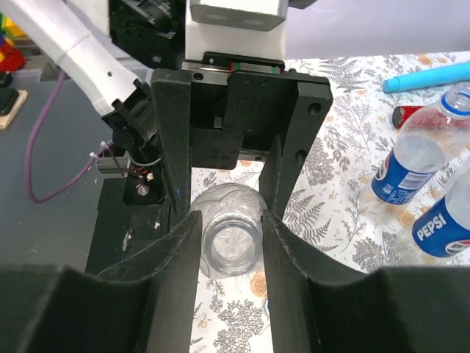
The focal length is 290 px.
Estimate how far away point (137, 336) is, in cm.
6.0
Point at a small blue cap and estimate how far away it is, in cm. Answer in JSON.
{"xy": [391, 84], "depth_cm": 57.5}
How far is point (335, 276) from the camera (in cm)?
6.9
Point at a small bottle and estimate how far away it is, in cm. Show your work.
Location: (433, 136)
Edge pixels: (399, 130), (439, 169)
Span in pixels = √((439 - 399)² + (169 - 130)²) = 56 px
Physical span ≈ 5.9 cm
Distance from the camera = focal length · physical span / span in pixels = 290 · 5.9 / 56 = 30.6 cm
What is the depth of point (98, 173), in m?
0.52
